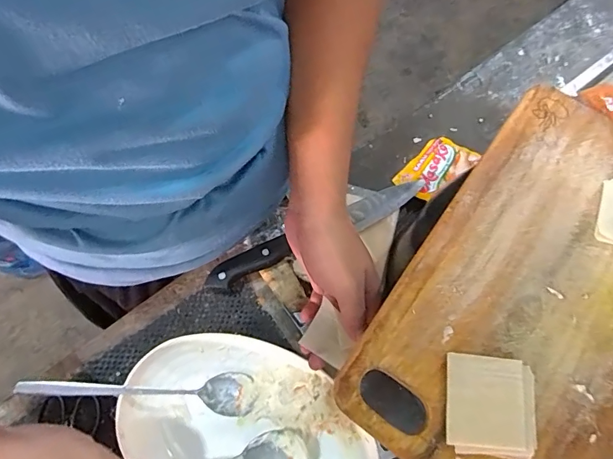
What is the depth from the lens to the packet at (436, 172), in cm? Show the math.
Opposite edges: (392, 181), (481, 154)
True size across the line of sight ~ 10.8 cm
Apparent size = sqrt((481 - 392)**2 + (181 - 154)**2) = 93 px
Focal length ~ 420 px
Distance from the camera = focal length * true size / apparent size = 420 * 10.8 / 93 = 48.8 cm
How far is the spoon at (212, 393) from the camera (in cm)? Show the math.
Opposite edges: (15, 393), (254, 393)
True size across the line of sight ~ 21.6 cm
Apparent size = 254 - 15 = 239 px
Distance from the camera = focal length * true size / apparent size = 420 * 21.6 / 239 = 38.0 cm
